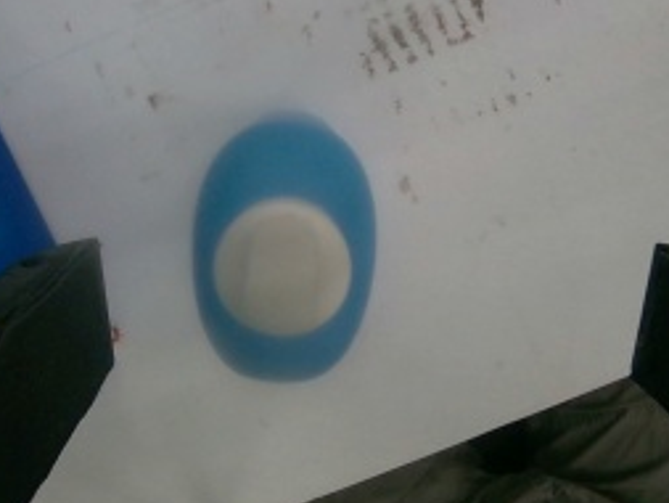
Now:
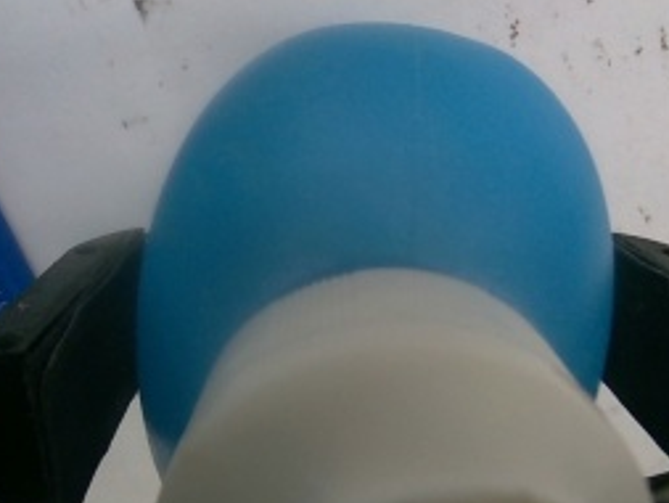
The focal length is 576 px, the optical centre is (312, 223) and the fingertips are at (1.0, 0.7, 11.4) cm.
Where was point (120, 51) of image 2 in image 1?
[138, 131]
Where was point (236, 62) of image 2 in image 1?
[218, 136]
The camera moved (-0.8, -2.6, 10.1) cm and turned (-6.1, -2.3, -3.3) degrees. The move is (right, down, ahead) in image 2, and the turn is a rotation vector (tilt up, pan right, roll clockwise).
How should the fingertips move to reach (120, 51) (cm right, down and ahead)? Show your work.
In image 1: (138, 131)
Lens distortion: small
Corrected for the turn = (138, 131) rotated by (6.1, 2.3, 3.3) degrees = (167, 59)
Shift in x = 167 − 120 = 47 px
Pixels from centre = 167 − 312 = -145 px
Depth = (focal length × move right − pixels from centre × move ahead) ÷ shift = (576 × (-0.8) − (-145) × 10.1) ÷ 47 = (-460.8 − (-1464.5)) ÷ 47 = 1003.7 ÷ 47 = 21.4 cm
Right of the camera = (x − centre x) × depth ÷ focal length = (120 − 312) × 21.4 ÷ 576 = -7.1 cm
Down from the camera = (y − centre y) × depth ÷ focal length = (51 − 223) × 21.4 ÷ 576 = -6.4 cm
Offset = (right, down, depth) − fingertips = (-7.1, -6.4, 21.4) − (1.0, 0.7, 11.4) = (-8.1, -7.1, 10.0) cm
Between the fingers? no
